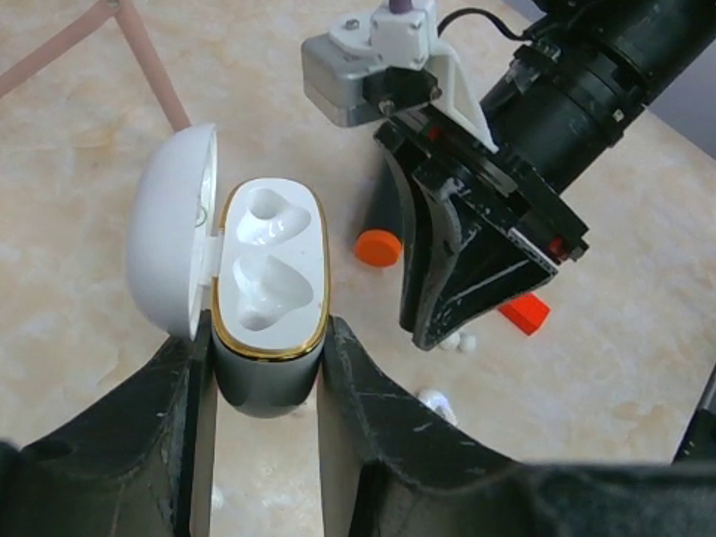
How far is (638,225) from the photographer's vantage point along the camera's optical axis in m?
0.64

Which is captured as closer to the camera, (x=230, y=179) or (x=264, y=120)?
(x=230, y=179)

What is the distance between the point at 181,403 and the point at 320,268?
0.05m

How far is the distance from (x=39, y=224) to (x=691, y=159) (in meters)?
0.66

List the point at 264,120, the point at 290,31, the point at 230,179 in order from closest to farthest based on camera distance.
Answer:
the point at 230,179 < the point at 264,120 < the point at 290,31

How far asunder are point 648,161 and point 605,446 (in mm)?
346

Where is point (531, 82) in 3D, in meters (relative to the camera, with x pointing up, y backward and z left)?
(0.081, -0.287, -0.074)

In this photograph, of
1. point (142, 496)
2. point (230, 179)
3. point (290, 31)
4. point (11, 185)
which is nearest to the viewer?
point (142, 496)

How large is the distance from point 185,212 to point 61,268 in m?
0.32

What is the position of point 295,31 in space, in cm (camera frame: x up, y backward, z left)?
(22.9, -60.8, 6.2)

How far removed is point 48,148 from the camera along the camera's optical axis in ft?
1.42

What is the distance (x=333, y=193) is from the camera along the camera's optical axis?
513 millimetres

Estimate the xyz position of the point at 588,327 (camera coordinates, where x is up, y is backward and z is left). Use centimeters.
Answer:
(-4.6, -54.0, -17.9)

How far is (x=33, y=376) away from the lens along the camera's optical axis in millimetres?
347

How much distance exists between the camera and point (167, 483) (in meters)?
0.07

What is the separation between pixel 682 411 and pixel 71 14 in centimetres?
58.9

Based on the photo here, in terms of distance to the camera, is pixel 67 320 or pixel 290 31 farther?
pixel 290 31

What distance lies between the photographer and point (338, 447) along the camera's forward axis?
9.6 centimetres

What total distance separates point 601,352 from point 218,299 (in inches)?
18.38

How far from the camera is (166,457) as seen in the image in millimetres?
74

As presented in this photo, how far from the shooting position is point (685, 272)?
2.046 feet

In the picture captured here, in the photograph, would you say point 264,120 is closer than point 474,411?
No

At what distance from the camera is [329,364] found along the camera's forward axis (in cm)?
11.3
